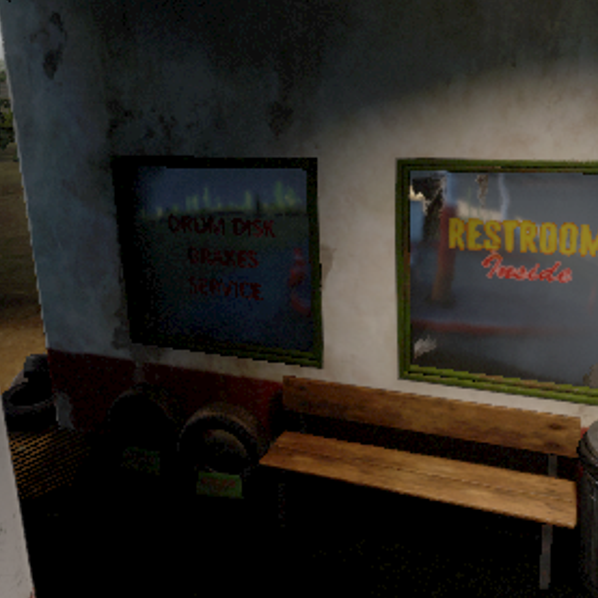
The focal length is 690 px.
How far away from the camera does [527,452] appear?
486 cm

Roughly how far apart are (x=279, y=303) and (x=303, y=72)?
173cm

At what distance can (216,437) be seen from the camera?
5892 millimetres

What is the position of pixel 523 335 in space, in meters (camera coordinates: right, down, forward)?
(1.49, 0.23, 4.65)

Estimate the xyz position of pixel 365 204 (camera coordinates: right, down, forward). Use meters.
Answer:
(0.46, -0.67, 4.71)

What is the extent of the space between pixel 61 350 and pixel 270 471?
2.20m

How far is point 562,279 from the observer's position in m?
4.44

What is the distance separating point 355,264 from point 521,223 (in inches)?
45.5

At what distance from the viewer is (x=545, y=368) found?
4672 mm

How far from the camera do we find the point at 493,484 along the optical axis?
15.2ft

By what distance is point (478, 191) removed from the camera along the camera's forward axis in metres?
4.45

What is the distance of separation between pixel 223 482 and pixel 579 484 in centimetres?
252

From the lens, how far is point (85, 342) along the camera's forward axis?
20.1 feet

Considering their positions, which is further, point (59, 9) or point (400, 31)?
point (59, 9)

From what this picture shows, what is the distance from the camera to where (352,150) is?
15.2 feet

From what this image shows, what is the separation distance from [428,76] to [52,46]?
9.81 ft

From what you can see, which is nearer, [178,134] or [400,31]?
[400,31]

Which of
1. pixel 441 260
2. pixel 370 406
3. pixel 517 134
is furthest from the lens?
pixel 370 406

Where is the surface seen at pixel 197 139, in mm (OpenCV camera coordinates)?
(-756, -1202, 5043)

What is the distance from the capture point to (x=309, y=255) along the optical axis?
5012 millimetres

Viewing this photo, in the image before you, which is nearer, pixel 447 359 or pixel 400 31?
pixel 400 31

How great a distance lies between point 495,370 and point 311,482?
1.72 metres

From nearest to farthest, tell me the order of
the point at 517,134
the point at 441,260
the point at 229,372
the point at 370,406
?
1. the point at 517,134
2. the point at 441,260
3. the point at 370,406
4. the point at 229,372
